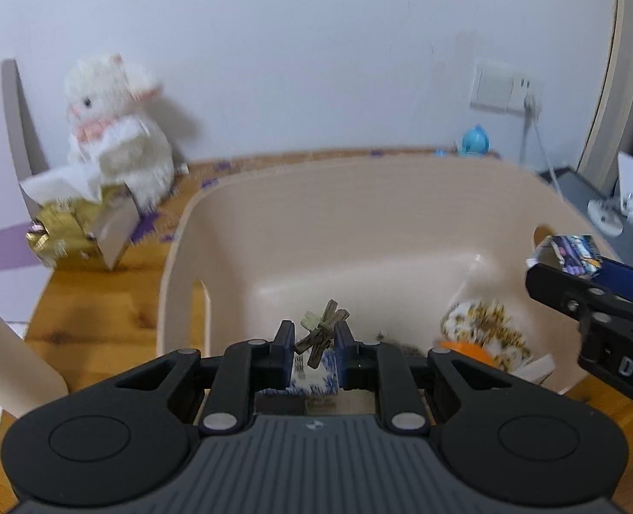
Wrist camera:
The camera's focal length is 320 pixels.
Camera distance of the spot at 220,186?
21.8 centimetres
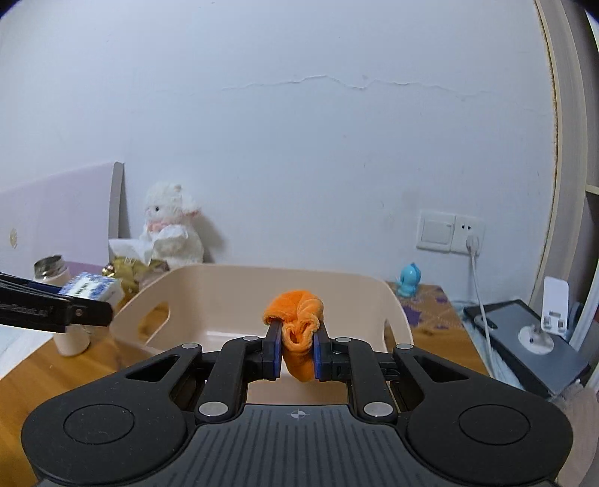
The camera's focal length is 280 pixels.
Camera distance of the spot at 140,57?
52.3 centimetres
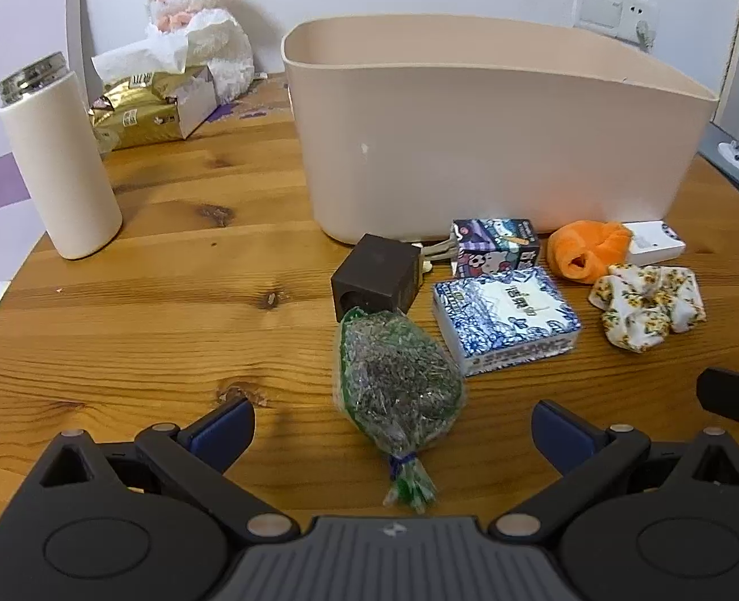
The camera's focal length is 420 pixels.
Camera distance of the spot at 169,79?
38.7 centimetres
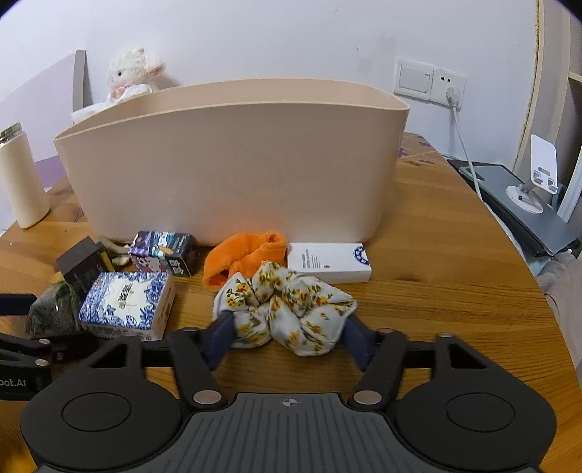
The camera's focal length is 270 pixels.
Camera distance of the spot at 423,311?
17.4 centimetres
